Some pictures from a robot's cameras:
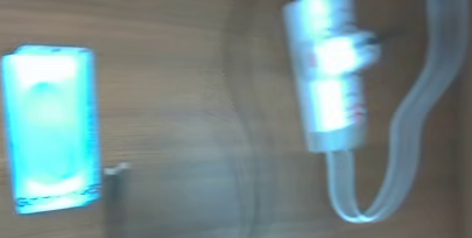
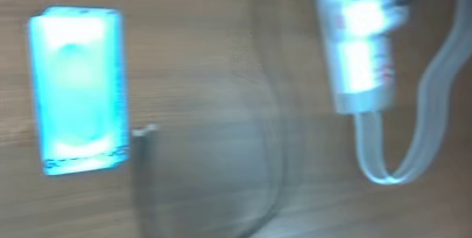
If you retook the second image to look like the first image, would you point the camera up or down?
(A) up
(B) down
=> A
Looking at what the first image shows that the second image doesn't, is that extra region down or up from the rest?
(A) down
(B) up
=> B
